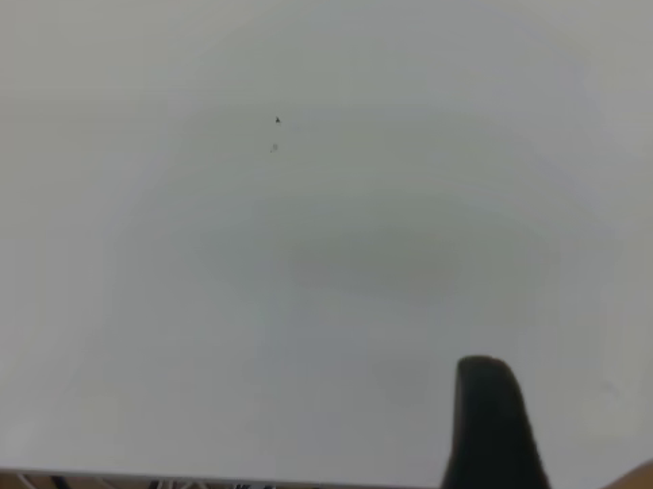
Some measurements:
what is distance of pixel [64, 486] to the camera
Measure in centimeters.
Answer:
around 125.0 centimeters
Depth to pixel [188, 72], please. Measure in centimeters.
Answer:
around 57.4 centimeters
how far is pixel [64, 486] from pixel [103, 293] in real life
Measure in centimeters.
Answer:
around 84.9 centimeters
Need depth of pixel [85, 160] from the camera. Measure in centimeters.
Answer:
around 54.8 centimeters
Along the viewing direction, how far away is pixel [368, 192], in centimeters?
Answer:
around 52.9 centimeters
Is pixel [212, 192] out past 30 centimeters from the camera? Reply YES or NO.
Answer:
YES
